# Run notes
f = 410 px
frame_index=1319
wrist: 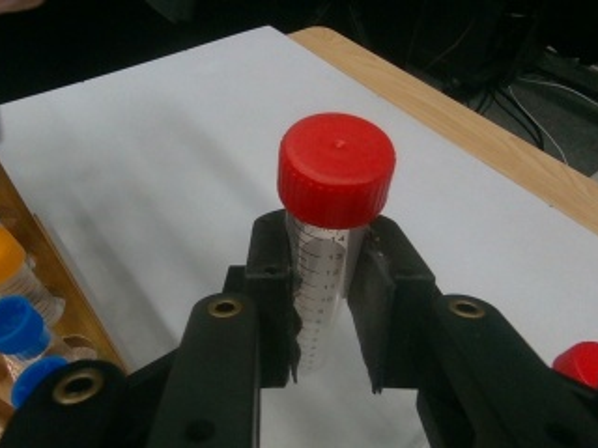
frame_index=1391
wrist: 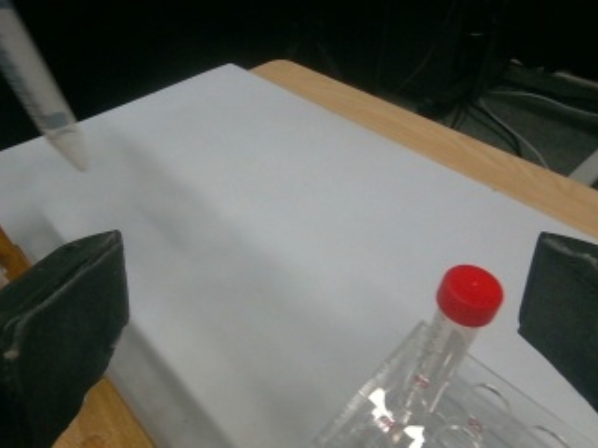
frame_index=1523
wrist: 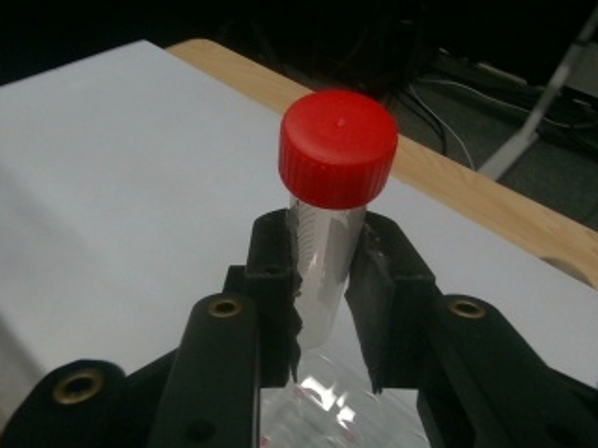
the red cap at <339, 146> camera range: 56 mm
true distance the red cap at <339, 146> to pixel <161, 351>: 231 mm
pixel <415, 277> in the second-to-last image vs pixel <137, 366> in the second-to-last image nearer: Pixel <137, 366> in the second-to-last image
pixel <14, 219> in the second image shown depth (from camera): 352 mm
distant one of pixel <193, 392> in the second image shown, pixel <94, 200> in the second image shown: Pixel <94, 200> in the second image shown
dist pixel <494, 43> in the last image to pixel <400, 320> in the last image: 2220 mm
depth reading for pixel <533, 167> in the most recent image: 1512 mm
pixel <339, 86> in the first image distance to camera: 453 mm
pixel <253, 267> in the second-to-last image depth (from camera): 314 mm
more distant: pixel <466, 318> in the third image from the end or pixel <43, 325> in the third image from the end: Pixel <43, 325> in the third image from the end
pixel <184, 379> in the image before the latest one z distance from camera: 250 mm
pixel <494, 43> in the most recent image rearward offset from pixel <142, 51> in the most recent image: 1404 mm
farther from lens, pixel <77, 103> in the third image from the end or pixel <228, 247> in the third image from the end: Pixel <77, 103> in the third image from the end
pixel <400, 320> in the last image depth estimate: 75 mm
